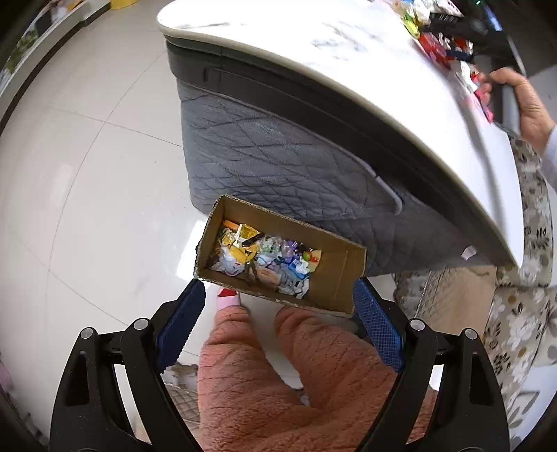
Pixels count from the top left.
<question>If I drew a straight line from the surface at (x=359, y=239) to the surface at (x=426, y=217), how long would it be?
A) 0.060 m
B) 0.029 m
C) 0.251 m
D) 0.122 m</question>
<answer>C</answer>
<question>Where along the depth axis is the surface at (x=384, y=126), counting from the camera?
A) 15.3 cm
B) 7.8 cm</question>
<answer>A</answer>
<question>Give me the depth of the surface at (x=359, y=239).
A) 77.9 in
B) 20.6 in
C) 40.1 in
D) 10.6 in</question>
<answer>B</answer>
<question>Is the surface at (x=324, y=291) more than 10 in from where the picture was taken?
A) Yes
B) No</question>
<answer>A</answer>
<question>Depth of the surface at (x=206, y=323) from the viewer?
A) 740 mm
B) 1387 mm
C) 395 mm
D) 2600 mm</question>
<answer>A</answer>
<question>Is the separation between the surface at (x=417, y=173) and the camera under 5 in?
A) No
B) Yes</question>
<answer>A</answer>
